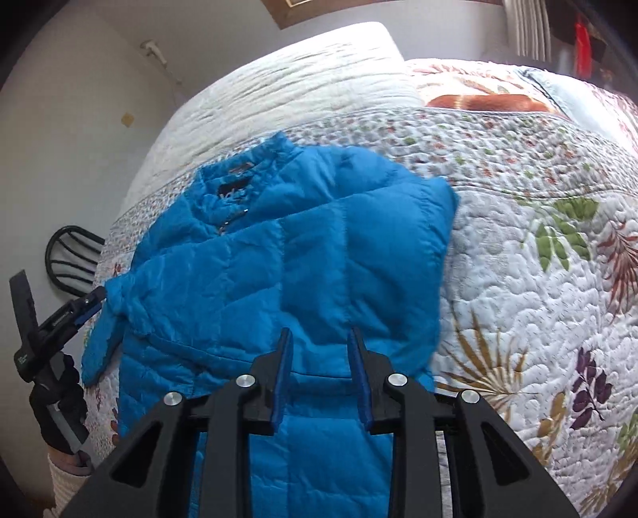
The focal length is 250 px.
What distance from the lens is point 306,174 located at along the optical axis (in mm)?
237

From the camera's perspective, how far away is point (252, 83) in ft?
1.71

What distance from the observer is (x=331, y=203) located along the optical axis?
199 millimetres

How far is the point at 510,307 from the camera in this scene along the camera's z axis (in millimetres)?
151

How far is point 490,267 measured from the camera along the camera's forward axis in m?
0.17

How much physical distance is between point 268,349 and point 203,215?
0.21 meters

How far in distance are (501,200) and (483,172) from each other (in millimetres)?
38

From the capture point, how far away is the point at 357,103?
0.30m

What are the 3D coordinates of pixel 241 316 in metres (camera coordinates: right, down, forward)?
(-0.068, 0.039, 0.206)

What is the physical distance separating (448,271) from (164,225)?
1.279 feet

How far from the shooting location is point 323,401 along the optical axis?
16.2 centimetres

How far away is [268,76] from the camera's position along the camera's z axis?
49.8 cm

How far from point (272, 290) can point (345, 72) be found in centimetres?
45.0

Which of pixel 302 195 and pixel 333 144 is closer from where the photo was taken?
pixel 302 195

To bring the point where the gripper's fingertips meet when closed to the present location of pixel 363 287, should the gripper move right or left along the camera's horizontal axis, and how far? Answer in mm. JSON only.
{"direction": "right", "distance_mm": 29}

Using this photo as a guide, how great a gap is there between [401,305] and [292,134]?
0.29 metres

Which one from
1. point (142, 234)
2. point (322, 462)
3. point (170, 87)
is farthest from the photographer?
point (170, 87)

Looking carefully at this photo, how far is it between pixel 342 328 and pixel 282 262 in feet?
0.26

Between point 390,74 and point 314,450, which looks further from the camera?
point 390,74

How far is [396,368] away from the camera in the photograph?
14.5 centimetres

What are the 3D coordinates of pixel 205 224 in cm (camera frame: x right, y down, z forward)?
(-14.7, -6.2, 29.1)

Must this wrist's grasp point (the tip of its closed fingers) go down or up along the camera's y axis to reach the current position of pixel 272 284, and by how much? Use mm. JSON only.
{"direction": "up", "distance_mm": 26}

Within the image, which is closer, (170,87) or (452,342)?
(452,342)

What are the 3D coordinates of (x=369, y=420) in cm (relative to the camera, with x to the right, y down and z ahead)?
(1.5, 4.5, 6.3)

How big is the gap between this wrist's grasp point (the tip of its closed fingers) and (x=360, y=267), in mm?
61

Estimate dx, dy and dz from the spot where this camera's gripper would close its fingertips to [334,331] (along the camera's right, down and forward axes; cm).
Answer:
(1.0, 0.5, 3.7)

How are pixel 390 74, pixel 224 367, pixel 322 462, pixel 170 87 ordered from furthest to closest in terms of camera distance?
pixel 170 87 → pixel 390 74 → pixel 224 367 → pixel 322 462
